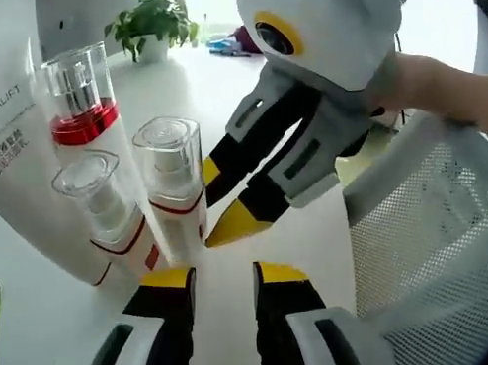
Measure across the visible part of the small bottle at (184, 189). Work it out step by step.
Real size ≈ 3.1 cm
Endpoints: (148, 193), (204, 188)
Apparent size = √((204 - 148)² + (193 - 188)²) = 56 px
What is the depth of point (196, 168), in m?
0.11
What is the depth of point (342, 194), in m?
0.23
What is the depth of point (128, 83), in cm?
55.3
